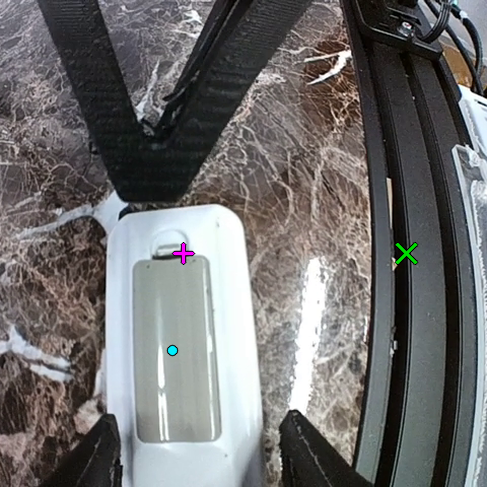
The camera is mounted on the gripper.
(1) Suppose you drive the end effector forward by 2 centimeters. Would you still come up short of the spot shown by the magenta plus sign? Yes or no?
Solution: yes
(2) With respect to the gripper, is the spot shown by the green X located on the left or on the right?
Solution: right
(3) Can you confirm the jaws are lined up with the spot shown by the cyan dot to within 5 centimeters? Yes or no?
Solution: yes
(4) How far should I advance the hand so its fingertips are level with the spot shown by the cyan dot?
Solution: 1.4 centimeters
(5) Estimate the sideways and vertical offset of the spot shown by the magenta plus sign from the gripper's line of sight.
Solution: left: 0.6 centimeters; up: 4.0 centimeters
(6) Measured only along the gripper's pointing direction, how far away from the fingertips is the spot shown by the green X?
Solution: 5.9 centimeters
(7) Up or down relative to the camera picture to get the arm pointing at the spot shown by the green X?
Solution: up
